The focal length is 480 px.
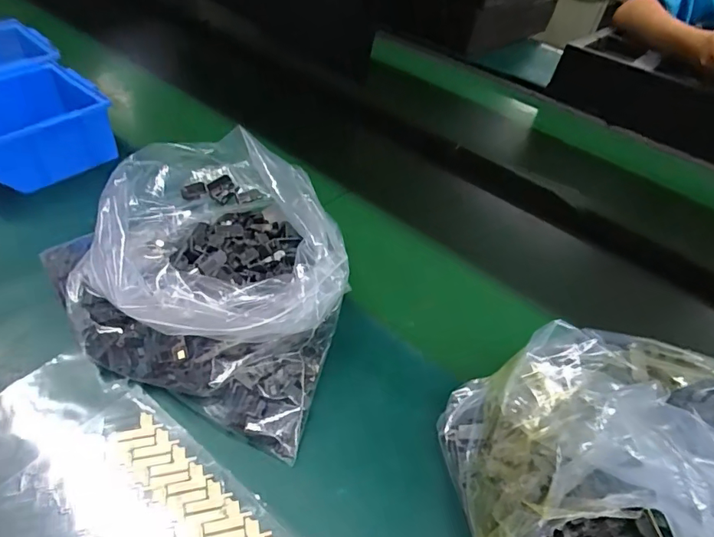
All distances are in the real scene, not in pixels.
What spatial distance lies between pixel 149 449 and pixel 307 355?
0.116m

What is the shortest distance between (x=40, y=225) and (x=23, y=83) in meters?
0.165

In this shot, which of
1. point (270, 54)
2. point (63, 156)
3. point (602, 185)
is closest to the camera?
point (63, 156)

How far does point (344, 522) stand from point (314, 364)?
0.335ft

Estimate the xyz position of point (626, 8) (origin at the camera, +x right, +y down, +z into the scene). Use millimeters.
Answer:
(566, -545, 1001)

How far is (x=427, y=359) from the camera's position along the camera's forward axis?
1.262 ft

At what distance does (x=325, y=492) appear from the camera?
29.9 cm

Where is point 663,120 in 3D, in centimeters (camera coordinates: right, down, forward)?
(51.0, -24.6, 79.4)

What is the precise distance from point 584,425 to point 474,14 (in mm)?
927

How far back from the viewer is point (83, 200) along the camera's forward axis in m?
0.442

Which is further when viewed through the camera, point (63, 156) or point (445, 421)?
point (63, 156)

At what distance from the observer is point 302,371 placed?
1.086ft

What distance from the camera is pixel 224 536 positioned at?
0.272m

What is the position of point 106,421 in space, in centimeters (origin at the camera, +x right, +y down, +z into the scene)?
(-16.5, 10.1, 31.5)

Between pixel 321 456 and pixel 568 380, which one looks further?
pixel 321 456

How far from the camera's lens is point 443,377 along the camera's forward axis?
0.374 m

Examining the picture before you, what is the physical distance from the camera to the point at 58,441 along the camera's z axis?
0.305 m

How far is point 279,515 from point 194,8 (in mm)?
1016

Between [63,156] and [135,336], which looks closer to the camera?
[135,336]

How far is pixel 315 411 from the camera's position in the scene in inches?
13.09

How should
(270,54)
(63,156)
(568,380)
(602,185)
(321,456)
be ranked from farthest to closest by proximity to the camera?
(270,54) > (602,185) > (63,156) > (321,456) > (568,380)

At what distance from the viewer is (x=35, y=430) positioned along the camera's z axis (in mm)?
306

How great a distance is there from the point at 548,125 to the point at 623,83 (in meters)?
0.134
